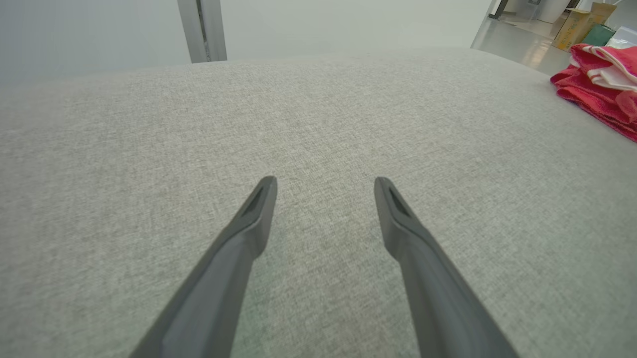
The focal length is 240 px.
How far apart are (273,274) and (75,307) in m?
0.07

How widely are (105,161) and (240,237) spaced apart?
0.12 meters

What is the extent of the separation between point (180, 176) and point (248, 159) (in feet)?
0.13

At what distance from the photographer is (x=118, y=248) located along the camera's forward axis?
0.10 metres

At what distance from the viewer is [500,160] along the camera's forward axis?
0.19 metres

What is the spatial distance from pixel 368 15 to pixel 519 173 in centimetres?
65.6

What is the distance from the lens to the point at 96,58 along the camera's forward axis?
1.421 ft

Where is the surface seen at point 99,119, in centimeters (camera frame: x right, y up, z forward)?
(-15.6, 3.5, 16.3)

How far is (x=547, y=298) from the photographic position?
11.3cm

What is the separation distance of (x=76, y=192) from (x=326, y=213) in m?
0.13

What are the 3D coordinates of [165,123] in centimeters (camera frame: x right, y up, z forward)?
(-10.9, 3.2, 16.7)

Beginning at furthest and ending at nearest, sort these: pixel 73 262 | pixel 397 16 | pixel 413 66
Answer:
pixel 397 16 > pixel 413 66 > pixel 73 262

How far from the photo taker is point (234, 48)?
0.55 meters

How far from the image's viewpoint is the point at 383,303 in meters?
0.10

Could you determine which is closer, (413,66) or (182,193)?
(182,193)

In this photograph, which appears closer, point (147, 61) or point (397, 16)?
point (147, 61)

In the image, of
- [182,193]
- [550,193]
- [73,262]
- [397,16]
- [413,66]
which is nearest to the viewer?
[73,262]

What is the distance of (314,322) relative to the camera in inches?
3.63

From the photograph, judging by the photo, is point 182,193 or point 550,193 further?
point 550,193

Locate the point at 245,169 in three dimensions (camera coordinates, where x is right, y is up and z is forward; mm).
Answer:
(-44, 0, 143)

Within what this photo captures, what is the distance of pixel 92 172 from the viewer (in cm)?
12.8

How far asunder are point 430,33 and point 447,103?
0.76 m

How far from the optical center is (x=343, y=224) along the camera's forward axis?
0.407ft
